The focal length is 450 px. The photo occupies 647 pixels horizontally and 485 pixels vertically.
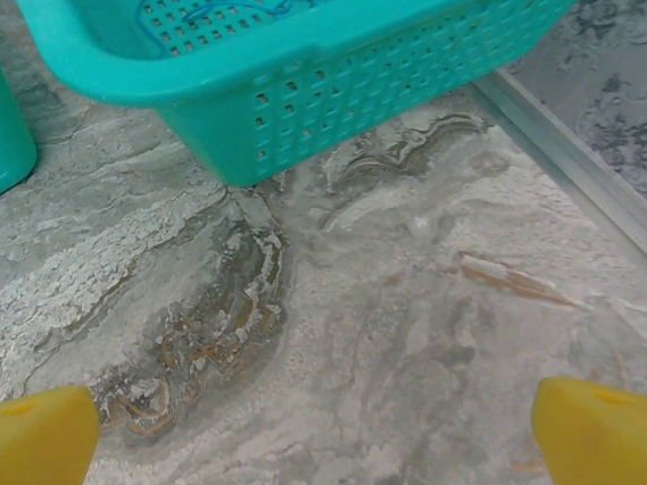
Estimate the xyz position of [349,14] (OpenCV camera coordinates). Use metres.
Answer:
(0.007, -0.061, 0.116)

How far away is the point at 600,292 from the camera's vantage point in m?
0.194

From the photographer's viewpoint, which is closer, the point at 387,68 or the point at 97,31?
the point at 97,31

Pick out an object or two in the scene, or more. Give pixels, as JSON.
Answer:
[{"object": "thin blue cable", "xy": [225, 2]}]

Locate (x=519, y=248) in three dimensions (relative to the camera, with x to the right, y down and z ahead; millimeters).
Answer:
(88, 3, 203)

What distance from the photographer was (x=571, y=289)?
19.4 cm

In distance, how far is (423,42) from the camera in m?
0.168

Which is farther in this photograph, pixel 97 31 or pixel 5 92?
pixel 5 92

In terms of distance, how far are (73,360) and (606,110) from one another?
0.314 meters

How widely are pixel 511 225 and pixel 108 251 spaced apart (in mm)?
186

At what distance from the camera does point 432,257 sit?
201mm

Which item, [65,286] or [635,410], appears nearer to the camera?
[635,410]

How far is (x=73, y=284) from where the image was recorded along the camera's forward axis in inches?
7.60

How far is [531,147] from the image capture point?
0.233 meters

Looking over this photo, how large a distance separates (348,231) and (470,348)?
7.2 centimetres

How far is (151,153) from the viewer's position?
0.740 ft

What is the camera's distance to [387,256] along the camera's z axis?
20.1 centimetres

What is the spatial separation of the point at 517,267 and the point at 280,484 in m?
0.133
